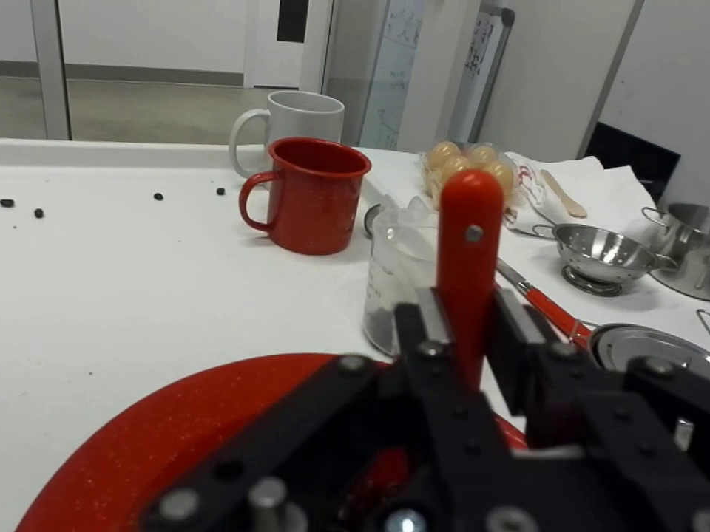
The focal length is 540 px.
estimated depth of the spoon seen at (471, 244) (mm) ... 157
estimated depth of the spot at pixel (427, 361) (mm) ... 125
estimated depth of the spot at pixel (39, 245) (mm) ... 422
estimated depth of the spot at pixel (534, 288) (mm) ... 475
estimated depth of the spot at pixel (185, 58) (mm) ... 3079
estimated depth of the spot at pixel (525, 236) (mm) ... 581
range the spot at pixel (427, 361) to the spoon seen at (471, 244) (mm) ... 47
the spot at pixel (379, 253) observed depth (mm) ... 347
